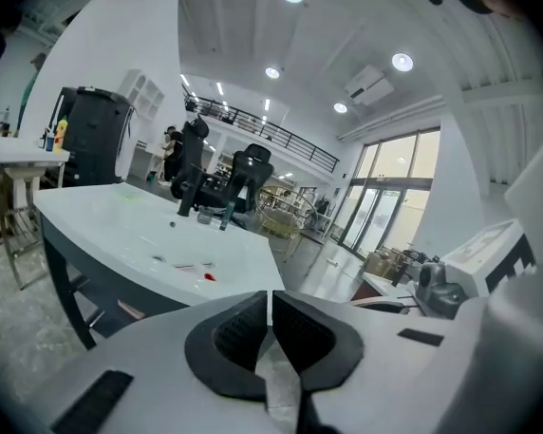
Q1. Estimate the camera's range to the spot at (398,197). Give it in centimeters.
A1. The spot at (398,197) sits about 331.6 centimeters away.

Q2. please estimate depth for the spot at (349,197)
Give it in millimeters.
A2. I'd estimate 5383 millimeters.

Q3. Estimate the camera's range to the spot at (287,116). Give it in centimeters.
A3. The spot at (287,116) sits about 579.2 centimeters away.

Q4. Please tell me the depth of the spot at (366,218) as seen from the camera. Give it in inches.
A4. I'd say 163.8 inches.

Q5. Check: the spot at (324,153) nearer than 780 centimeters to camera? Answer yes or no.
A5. yes

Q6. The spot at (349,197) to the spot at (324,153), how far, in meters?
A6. About 2.444 meters.

